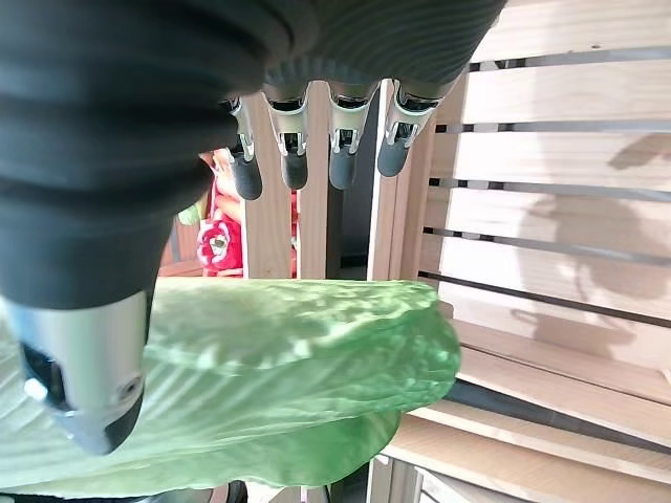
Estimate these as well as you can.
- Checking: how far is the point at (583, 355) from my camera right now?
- Around 17.6 in.
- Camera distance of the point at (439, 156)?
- Close to 20.1 in.
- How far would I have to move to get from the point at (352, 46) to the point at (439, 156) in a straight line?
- Roughly 19.2 in.
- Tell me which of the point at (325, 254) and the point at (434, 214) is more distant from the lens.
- The point at (434, 214), by depth.
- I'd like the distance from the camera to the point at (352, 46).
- Roughly 2.9 in.
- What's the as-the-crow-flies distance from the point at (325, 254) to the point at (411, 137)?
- Best guess: 11.7 in.
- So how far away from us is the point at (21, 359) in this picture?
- Approximately 2.5 in.
